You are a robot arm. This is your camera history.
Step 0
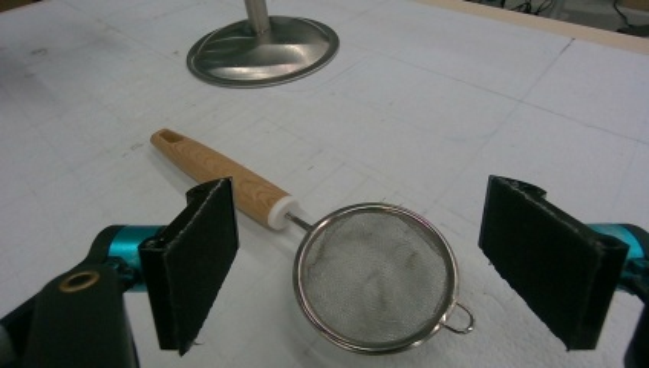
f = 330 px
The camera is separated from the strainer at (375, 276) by 6.1 inches.
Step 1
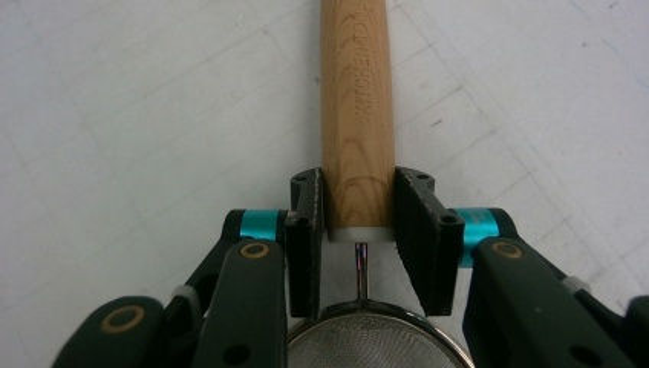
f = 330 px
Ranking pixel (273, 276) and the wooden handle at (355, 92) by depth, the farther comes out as the wooden handle at (355, 92).
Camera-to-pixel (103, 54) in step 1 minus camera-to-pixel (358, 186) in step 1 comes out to 1.2 inches.
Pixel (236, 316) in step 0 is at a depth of 5.8 inches.
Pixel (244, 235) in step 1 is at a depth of 3.1 inches.
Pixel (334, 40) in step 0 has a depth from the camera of 12.9 inches.
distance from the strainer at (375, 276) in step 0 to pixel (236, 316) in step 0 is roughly 2.6 inches
